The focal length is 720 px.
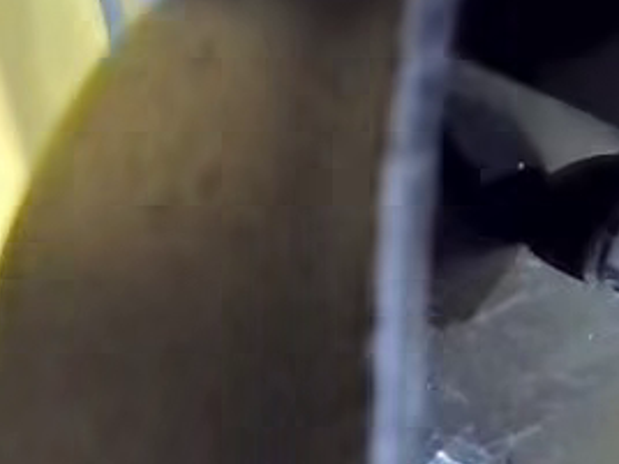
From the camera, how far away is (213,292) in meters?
0.054

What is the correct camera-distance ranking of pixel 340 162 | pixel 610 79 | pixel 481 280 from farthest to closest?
pixel 481 280 → pixel 610 79 → pixel 340 162

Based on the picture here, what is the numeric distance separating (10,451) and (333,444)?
0.093ft

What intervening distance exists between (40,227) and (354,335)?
3.5 centimetres

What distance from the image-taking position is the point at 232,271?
0.175 ft

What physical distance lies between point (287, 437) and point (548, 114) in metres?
0.084

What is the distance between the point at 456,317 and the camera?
0.436 feet

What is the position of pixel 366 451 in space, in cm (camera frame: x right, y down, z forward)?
(0.3, 1.4, 4.3)

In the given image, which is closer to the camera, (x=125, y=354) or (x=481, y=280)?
(x=125, y=354)

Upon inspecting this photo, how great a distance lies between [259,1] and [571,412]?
130mm

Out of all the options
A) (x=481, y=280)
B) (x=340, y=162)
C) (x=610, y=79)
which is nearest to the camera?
(x=340, y=162)

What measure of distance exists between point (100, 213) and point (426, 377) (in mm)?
82

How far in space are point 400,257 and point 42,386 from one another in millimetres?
31

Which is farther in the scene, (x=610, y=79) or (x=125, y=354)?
(x=610, y=79)

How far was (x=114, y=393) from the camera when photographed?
2.20 inches

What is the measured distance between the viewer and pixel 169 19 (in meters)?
0.070

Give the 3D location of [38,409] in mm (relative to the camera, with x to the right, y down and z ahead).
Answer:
(-21, 14, 58)

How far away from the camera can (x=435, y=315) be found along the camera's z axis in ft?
0.426

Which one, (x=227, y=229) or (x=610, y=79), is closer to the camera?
(x=227, y=229)

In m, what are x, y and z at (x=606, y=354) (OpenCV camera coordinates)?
(0.068, 0.028, 0.157)

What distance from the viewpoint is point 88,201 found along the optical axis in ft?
0.213

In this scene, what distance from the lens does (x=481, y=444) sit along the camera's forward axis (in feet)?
0.459

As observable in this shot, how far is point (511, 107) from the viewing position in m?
0.113
